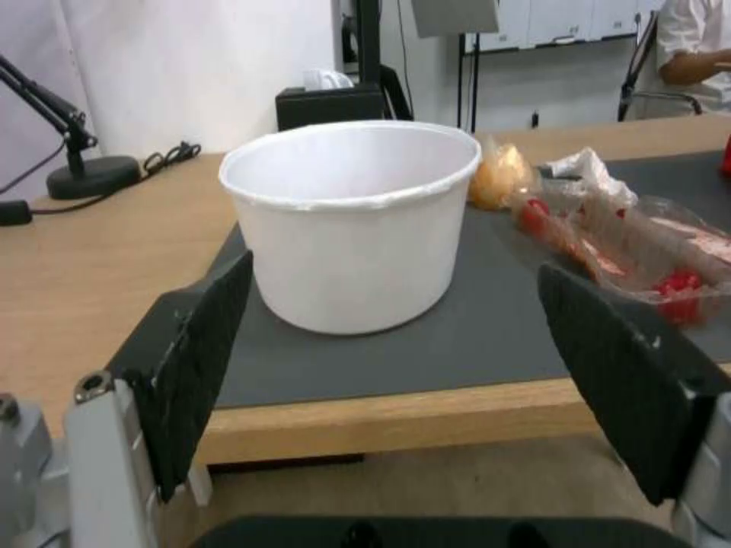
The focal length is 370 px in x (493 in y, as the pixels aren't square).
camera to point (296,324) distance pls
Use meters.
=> 0.309 meters.
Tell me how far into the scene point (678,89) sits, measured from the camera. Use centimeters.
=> 168.4 centimeters.
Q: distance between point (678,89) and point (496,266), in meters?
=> 1.961 meters.
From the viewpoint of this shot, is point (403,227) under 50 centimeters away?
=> Yes.
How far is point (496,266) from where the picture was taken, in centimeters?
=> 37.1 centimeters.
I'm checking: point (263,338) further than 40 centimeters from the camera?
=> No.
